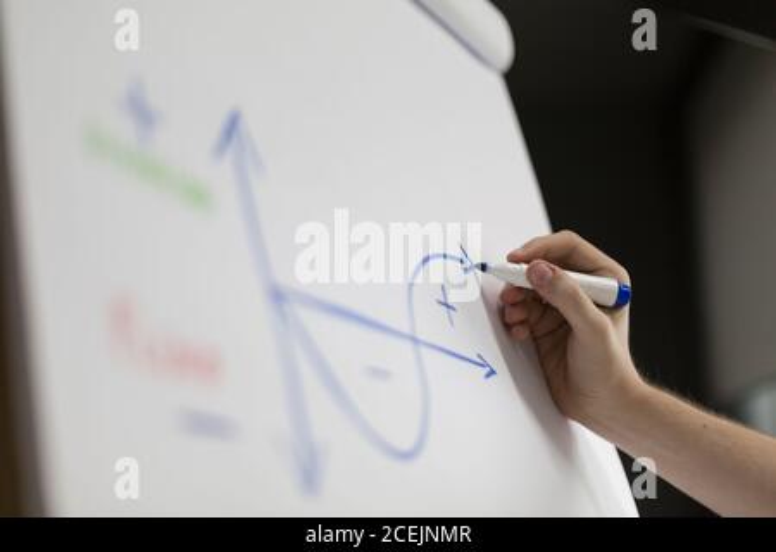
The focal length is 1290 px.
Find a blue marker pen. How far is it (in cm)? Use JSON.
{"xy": [585, 282], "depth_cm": 97.7}
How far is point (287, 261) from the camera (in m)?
0.773
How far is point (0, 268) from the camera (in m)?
0.653
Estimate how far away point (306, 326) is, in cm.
76.8
